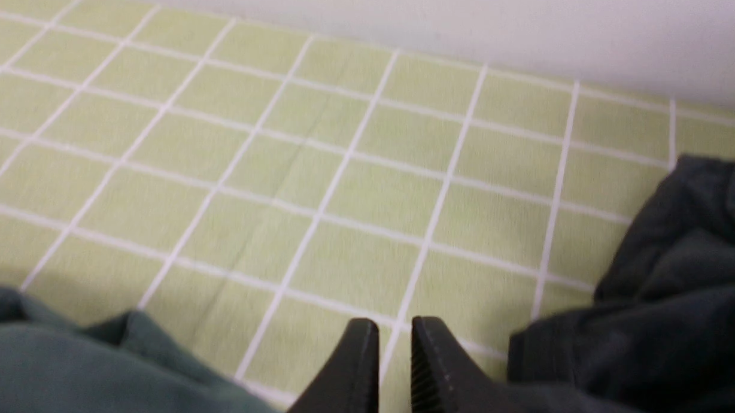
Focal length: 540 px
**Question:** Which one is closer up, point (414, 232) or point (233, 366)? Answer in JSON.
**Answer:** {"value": "point (233, 366)"}

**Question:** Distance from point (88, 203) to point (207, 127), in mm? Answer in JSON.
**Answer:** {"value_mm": 96}

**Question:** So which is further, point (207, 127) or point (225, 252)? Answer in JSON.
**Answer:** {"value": "point (207, 127)"}

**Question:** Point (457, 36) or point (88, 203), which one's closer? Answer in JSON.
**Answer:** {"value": "point (88, 203)"}

